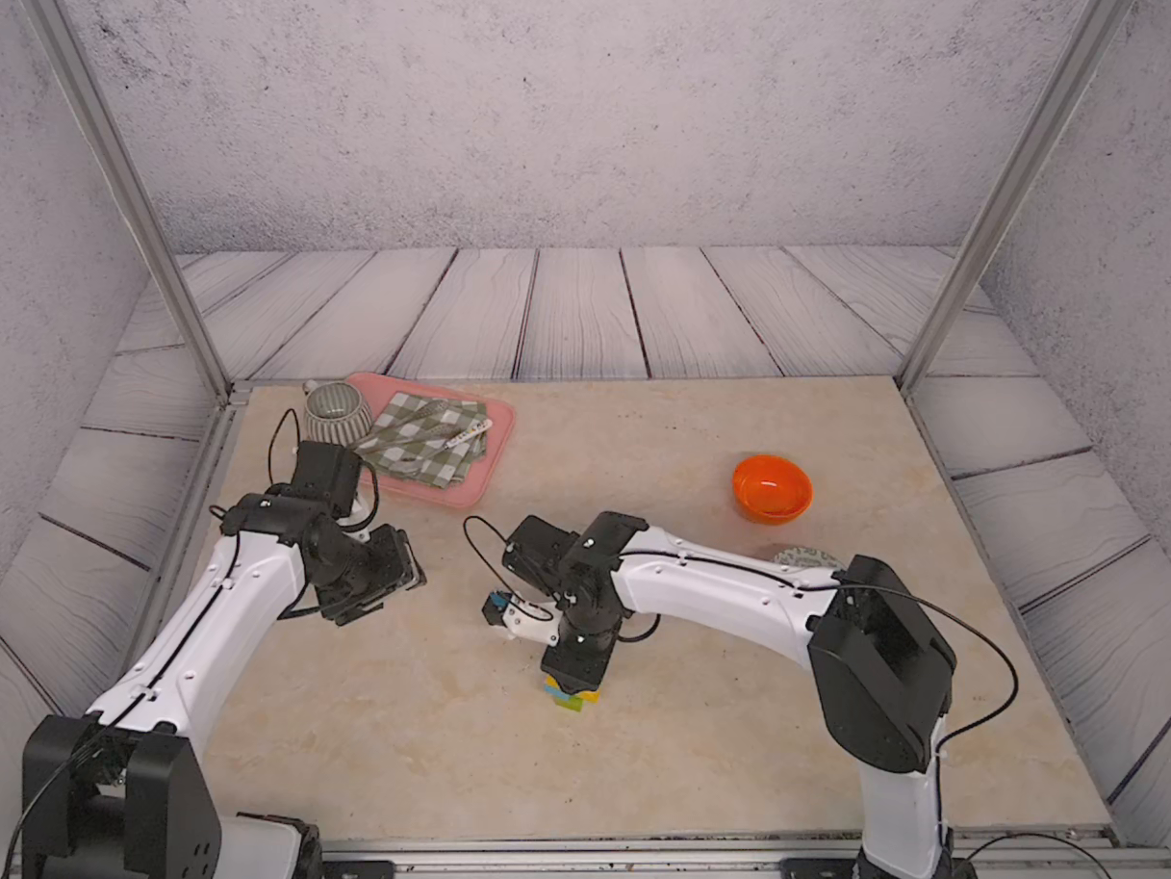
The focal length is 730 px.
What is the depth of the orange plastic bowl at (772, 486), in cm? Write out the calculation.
Edges: (745, 459), (800, 514)
Actual span ≈ 10.7 cm
Span in pixels = √((800 − 745)² + (514 − 459)²) = 78 px
Depth = focal length × actual span / span in pixels = 730 × 10.7 / 78 = 100.1 cm
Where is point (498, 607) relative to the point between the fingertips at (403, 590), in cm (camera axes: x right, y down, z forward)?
11.2, 1.0, -4.4
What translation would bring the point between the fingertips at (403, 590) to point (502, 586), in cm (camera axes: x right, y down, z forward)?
11.6, -1.4, -4.8
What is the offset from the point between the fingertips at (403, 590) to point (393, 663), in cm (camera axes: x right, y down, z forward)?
-2.7, 11.0, 8.3
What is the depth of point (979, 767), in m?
0.835
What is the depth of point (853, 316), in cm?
118.1
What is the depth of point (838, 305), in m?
1.161
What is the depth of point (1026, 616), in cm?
99.2
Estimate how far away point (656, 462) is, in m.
1.138
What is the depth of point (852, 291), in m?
1.142
